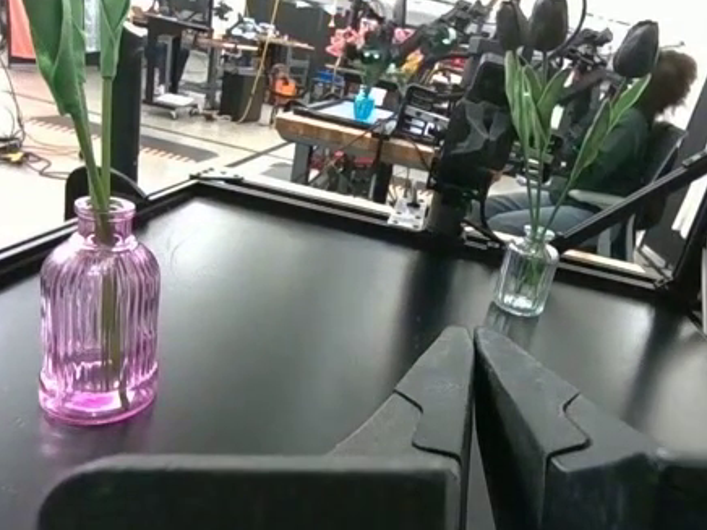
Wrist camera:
If the vase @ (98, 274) were pushed directly toward the centre of the photo, which way would it move in the image, left or right?
right
If the camera were level and pointing due north, would the vase be toward the west or east?
west
